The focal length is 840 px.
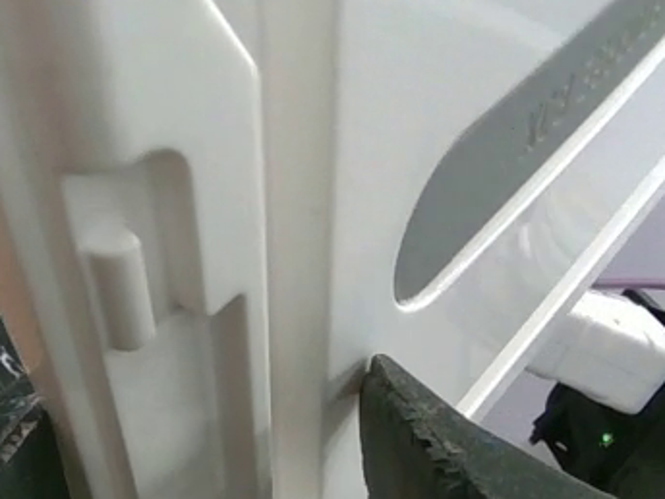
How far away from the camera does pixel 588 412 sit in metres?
0.565

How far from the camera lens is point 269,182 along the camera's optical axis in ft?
0.352

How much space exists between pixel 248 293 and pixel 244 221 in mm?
10

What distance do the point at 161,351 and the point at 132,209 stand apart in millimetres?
21

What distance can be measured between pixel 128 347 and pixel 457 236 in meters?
0.095

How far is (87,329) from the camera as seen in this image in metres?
0.090

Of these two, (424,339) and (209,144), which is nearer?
(209,144)

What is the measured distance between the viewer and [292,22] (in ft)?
0.333

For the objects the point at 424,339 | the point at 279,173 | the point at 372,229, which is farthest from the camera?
the point at 424,339

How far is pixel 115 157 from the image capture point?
7.8cm

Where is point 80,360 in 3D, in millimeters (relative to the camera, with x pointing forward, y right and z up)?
(93, -29, -13)

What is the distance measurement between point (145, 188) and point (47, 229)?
0.036 feet

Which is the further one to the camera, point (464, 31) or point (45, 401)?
point (464, 31)

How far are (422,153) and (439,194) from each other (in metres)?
0.014

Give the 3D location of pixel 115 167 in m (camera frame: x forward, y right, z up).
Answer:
(0.079, -0.021, 0.008)

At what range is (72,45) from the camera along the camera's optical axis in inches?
2.77

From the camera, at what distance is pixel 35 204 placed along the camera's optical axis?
0.079 meters

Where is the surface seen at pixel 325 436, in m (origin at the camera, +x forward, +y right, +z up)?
(0.146, -0.001, -0.032)

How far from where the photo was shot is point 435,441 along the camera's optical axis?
0.334 ft

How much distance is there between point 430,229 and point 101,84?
3.80 inches

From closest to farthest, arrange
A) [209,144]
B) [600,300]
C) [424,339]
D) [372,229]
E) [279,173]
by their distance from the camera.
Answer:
[209,144] → [279,173] → [372,229] → [424,339] → [600,300]

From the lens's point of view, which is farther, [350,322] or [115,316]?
[350,322]

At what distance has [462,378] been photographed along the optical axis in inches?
8.04
